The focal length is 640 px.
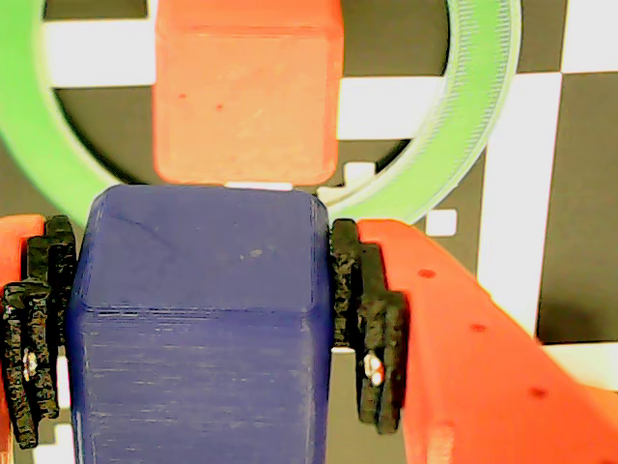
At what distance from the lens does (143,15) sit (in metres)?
0.112

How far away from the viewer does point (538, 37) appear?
117 mm

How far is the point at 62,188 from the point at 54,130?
12 millimetres

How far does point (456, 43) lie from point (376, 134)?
0.076 feet

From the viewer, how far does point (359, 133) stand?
0.406ft

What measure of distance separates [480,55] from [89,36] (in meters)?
0.073

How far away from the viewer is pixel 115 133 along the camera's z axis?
4.79 inches

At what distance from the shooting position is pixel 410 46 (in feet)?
0.385

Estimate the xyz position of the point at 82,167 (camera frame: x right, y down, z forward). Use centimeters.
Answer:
(-4.9, -1.2, 12.3)

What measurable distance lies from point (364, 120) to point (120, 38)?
0.158 ft

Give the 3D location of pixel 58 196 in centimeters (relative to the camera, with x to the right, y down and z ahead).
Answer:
(-5.5, -0.6, 12.5)

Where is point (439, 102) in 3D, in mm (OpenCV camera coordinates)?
(21, -24, 122)

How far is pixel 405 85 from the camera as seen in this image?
120mm

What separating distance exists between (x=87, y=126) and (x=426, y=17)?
0.223ft

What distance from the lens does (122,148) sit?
0.123 meters

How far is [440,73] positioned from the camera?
12.0 centimetres

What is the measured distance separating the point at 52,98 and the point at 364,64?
0.197 ft

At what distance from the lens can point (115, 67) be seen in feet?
0.381
